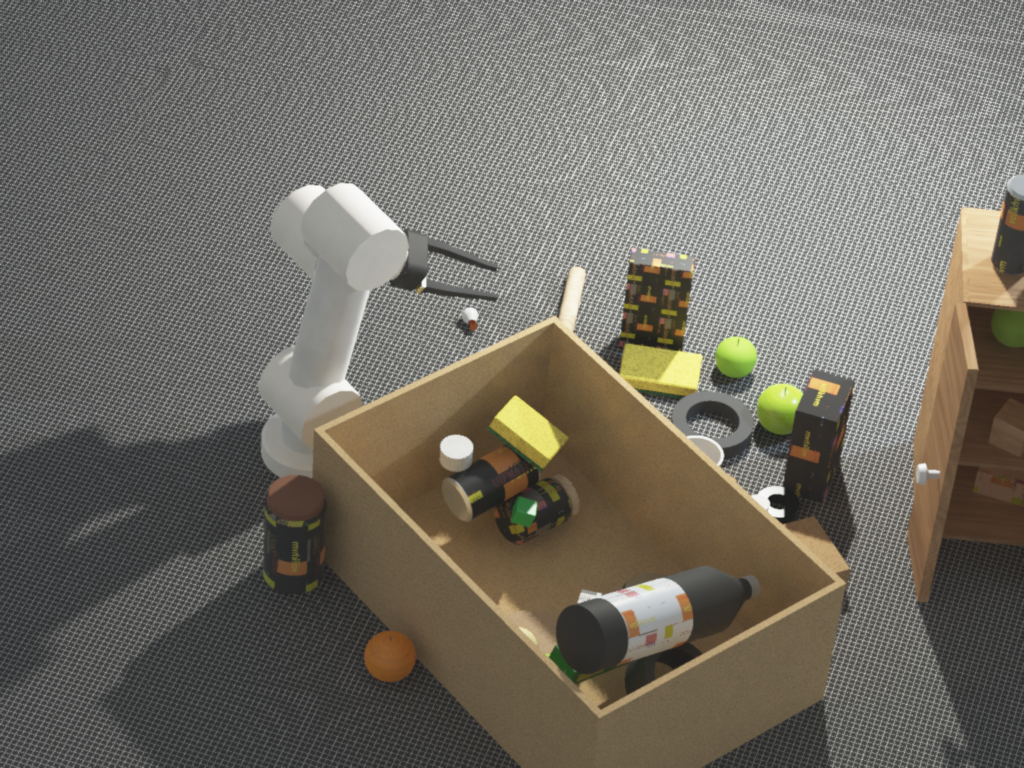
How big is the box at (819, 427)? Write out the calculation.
True size ≈ 17.9 cm
Edge pixels: (806, 498), (829, 374)
Size in pixels = √((829 - 806)² + (498 - 374)²) = 126 px
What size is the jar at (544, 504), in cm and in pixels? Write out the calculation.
True size ≈ 11.7 cm
Edge pixels: (498, 528), (575, 489)
Size in pixels = √((575 - 498)² + (528 - 489)²) = 86 px
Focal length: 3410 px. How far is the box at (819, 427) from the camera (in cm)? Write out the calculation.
Distance from the camera = focal length · true size / size in pixels = 3410 · 17.9 / 126 = 484.4 cm
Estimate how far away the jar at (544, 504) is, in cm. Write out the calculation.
Distance from the camera = focal length · true size / size in pixels = 3410 · 11.7 / 86 = 463.9 cm
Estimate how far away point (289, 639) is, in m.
4.472
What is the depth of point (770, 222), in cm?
515.2
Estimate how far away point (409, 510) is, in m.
4.655
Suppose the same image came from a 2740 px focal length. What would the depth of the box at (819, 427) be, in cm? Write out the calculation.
Distance from the camera = focal length · true size / size in pixels = 2740 · 17.9 / 126 = 389.3 cm
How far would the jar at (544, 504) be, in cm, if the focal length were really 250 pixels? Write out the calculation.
Distance from the camera = focal length · true size / size in pixels = 250 · 11.7 / 86 = 34.0 cm
